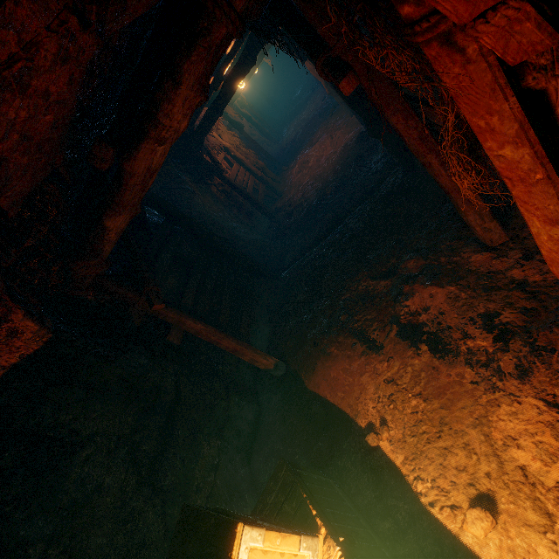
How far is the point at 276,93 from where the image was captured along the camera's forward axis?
30297mm

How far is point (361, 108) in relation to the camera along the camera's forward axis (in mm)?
4898

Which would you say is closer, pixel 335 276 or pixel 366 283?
pixel 366 283

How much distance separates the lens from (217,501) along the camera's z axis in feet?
13.1

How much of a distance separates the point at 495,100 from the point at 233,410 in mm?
5413

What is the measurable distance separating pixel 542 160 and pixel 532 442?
2418mm

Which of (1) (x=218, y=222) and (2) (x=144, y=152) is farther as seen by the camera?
(1) (x=218, y=222)

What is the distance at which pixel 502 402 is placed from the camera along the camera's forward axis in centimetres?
271

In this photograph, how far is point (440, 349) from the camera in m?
3.47

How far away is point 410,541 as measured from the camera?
102 inches

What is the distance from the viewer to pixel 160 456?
3.88 m

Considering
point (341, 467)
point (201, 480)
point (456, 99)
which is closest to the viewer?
point (456, 99)

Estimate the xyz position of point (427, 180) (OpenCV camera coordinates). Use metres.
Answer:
(2.70, -1.81, 5.09)

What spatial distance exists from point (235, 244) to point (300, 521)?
645 centimetres

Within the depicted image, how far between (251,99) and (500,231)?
26649 mm

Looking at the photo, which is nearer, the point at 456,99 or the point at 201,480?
the point at 456,99

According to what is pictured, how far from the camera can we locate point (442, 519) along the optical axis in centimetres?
251

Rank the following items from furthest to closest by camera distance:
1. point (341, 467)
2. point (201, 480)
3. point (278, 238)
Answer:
point (278, 238) > point (201, 480) > point (341, 467)

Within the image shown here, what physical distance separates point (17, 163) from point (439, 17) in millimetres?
3053

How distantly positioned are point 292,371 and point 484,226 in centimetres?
390

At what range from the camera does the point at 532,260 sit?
319 cm

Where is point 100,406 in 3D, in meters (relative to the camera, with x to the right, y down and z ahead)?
(-2.29, 1.62, 3.56)

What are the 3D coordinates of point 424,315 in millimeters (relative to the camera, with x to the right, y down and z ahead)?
(1966, 493, 3801)
